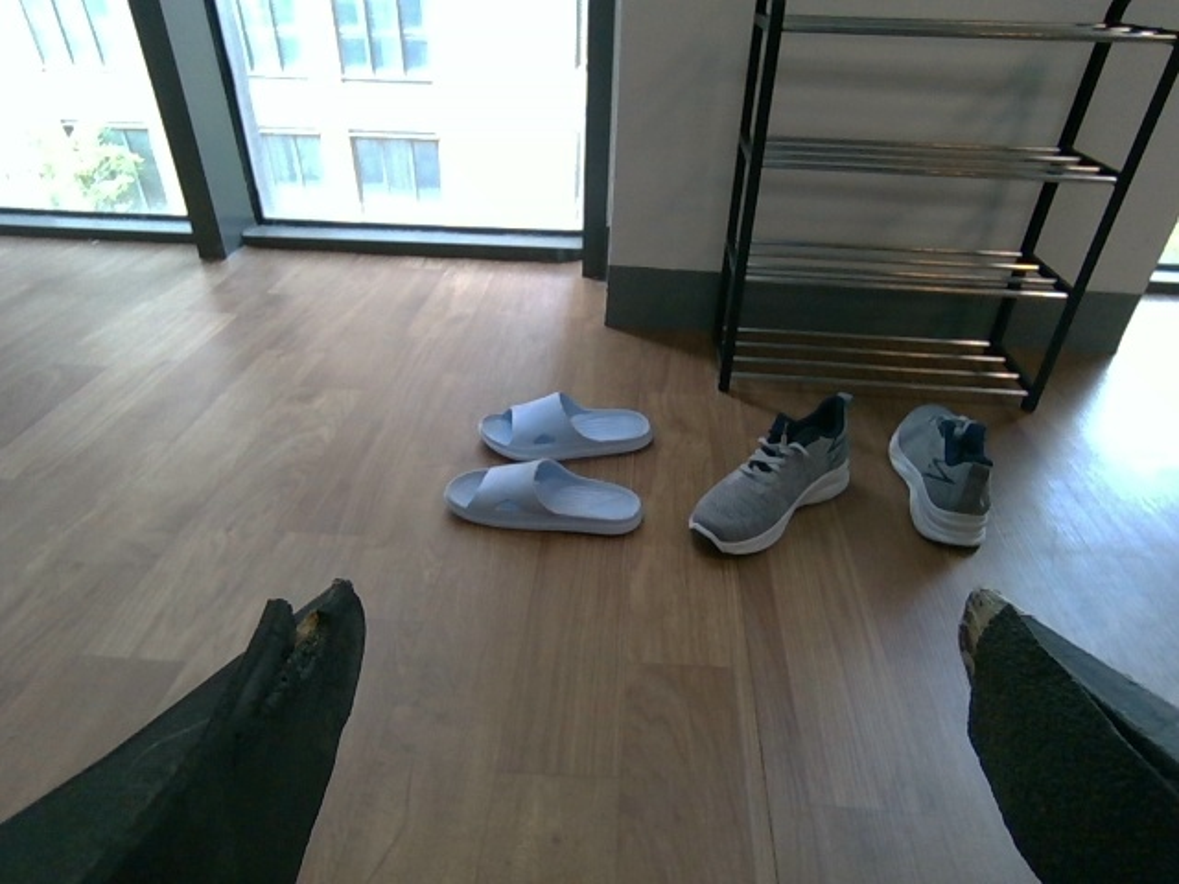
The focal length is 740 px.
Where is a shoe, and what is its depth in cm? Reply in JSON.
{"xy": [940, 459], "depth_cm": 91.9}
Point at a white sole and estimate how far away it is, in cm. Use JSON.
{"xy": [829, 483], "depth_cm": 95.1}
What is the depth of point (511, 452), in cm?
102.5
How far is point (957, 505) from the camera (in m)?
0.88
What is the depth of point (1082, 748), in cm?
7.6
